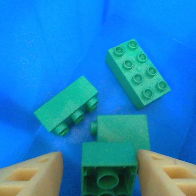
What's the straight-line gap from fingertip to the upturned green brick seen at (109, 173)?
roughly 1.1 cm
